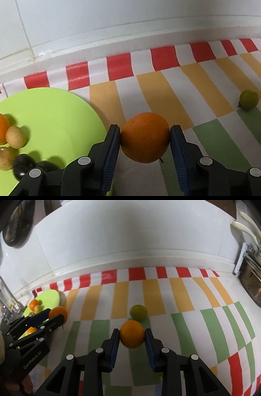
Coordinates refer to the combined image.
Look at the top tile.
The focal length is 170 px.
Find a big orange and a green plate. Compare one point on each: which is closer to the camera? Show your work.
Big orange: pixel (145, 137), depth ~ 11.1 cm
Green plate: pixel (58, 108), depth ~ 18.2 cm
Compare the depths: 11.1 < 18.2
Closer to the camera: big orange
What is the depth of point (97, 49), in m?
0.238
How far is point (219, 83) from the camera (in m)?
0.235
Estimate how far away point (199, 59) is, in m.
0.278
